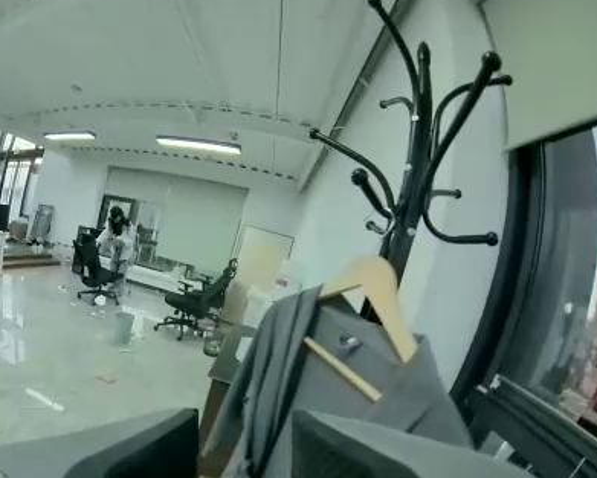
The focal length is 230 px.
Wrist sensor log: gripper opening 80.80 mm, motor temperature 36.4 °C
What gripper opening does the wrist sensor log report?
80.80 mm
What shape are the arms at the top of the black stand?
They are curved, with rounded knobs at their ends.
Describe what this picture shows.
A grey garment and a wooden hanger are on a black coat rack beside a window, in a bright, office-like room with rolling chairs and a person in the background.
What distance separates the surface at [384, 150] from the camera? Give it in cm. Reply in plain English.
The z-distance from the camera to the surface at [384, 150] is 115 cm.
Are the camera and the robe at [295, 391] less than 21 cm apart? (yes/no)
No.
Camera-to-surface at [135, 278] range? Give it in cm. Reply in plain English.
Relative to the camera, the surface at [135, 278] sits at a depth of 375 cm.
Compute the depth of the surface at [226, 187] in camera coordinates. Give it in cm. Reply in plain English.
The distance between the lens and the surface at [226, 187] is 435 cm.
